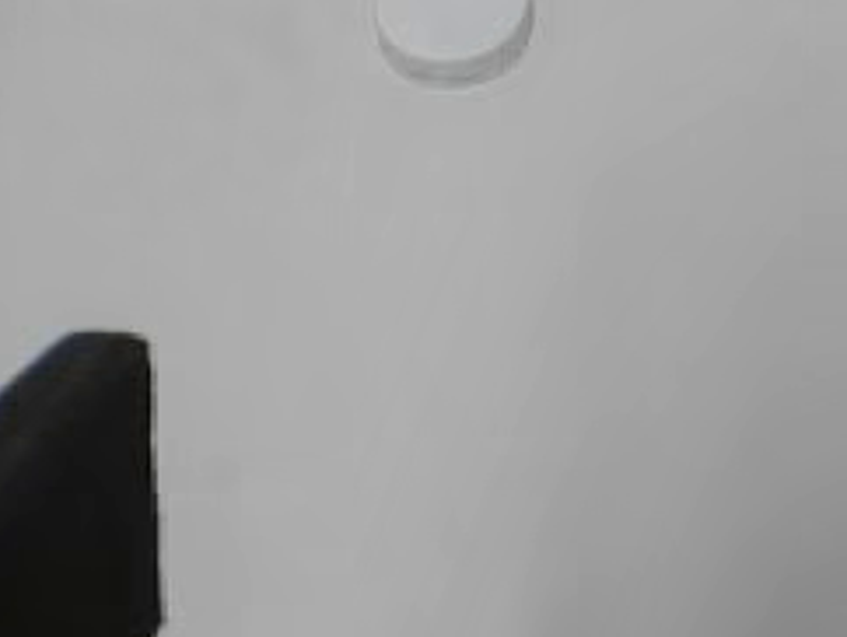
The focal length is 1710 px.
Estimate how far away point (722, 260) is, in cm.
39.5
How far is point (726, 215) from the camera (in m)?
0.403
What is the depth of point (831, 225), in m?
0.401
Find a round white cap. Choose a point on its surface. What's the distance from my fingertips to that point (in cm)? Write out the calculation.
Where the fingertips would meet: pixel (569, 453), depth ≈ 12.1 cm
Round white cap: pixel (449, 1), depth ≈ 43.4 cm
Ahead = object depth - fingertip depth = 43.4 - 12.1 = 31.3 cm
Right of the fingertips ≈ -3.3 cm
Down from the fingertips ≈ -4.9 cm
Distance = √(ahead² + right² + down²) = √(31.3² + (-3.3)² + (-4.9)²) = 31.9 cm
